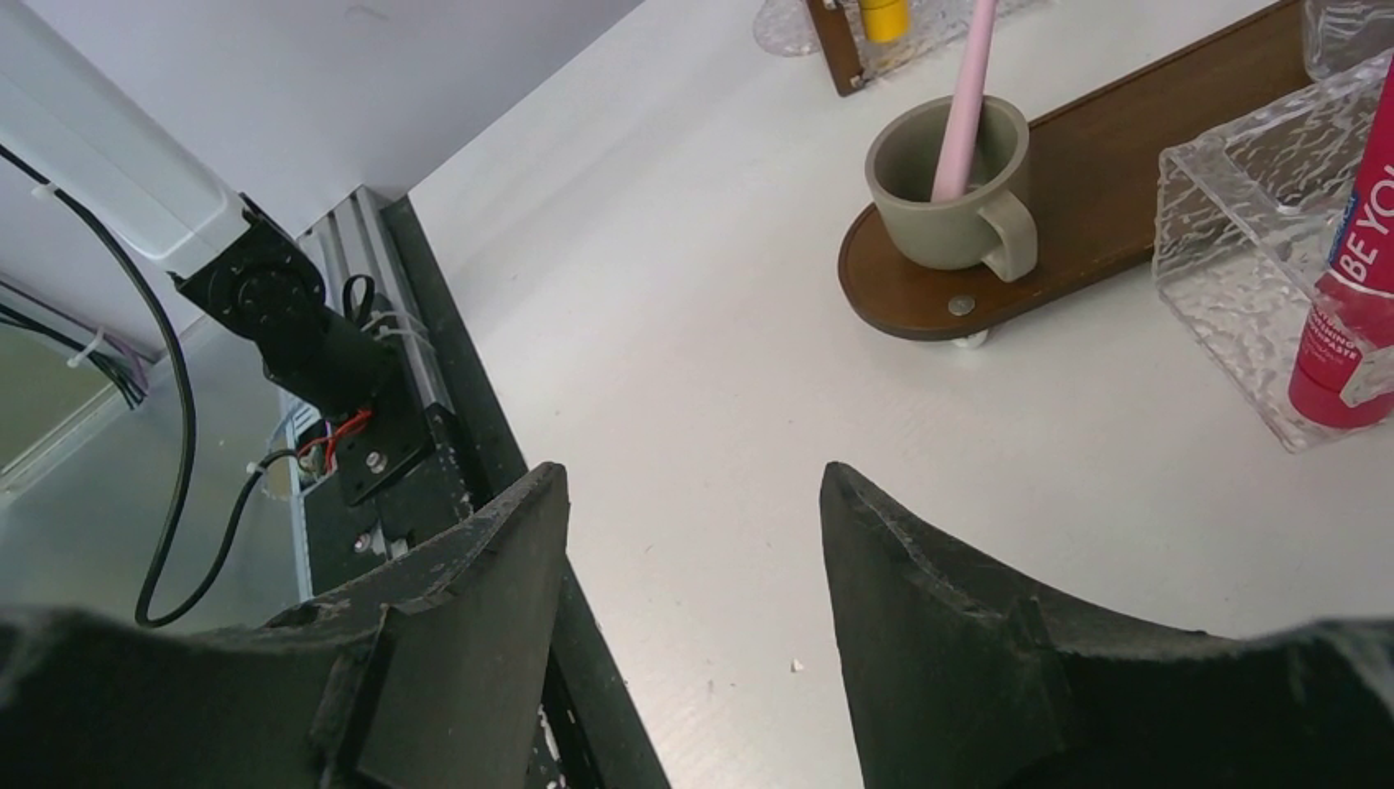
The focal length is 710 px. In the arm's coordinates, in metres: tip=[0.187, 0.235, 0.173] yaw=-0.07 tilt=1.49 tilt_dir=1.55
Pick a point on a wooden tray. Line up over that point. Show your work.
Wooden tray: at (1100, 138)
Spot straight below the gripper: (893, 655)
Offset right in the picture ≈ 0.135 m
Offset up in the picture ≈ 0.213 m
Picture right, in the arm's axes = (cos(yaw), sin(yaw)) = (cos(-0.07), sin(-0.07)) = (0.998, -0.070)
Picture up, in the arm's axes = (-sin(yaw), cos(yaw)) = (0.070, 0.998)
Move = offset right · picture right + offset up · picture up = 0.135 · (0.998, -0.070) + 0.213 · (0.070, 0.998) = (0.150, 0.203) m
New position = tip + move = (0.187, 0.235) + (0.150, 0.203) = (0.337, 0.438) m
Distance to move = √(0.150² + 0.203²) = 0.252 m
Already lined up (within 0.02 m)? 0.252 ≥ 0.02, so no
